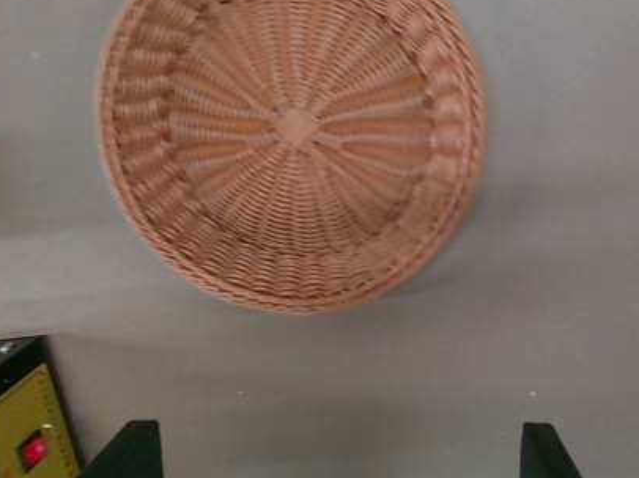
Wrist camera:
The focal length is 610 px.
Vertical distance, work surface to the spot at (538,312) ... 0.00m.
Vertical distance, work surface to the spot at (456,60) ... 0.05m.
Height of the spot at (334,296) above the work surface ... 0.05m.
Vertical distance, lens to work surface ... 0.51m.
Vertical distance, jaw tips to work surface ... 0.37m.
